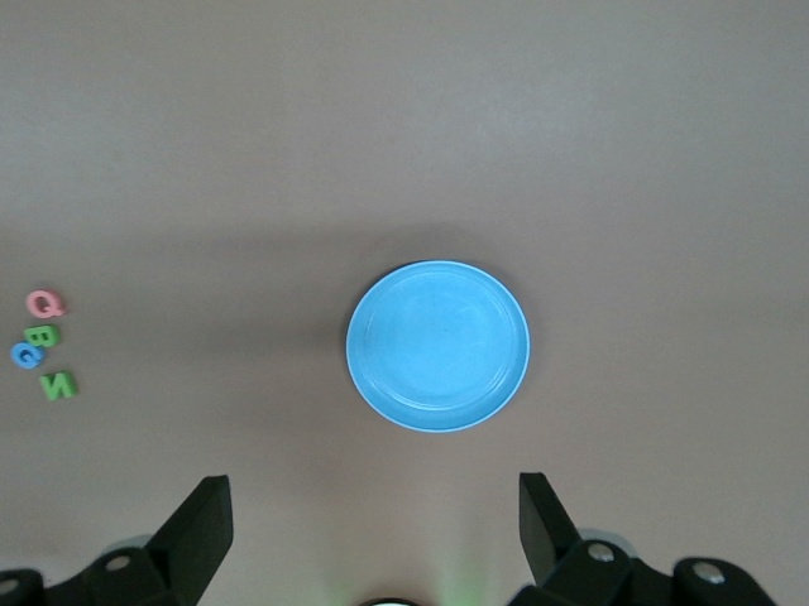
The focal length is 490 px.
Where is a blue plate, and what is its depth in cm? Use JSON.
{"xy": [439, 341], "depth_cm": 54.2}
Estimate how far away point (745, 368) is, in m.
0.55
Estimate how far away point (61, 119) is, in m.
0.49
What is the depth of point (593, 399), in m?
0.56
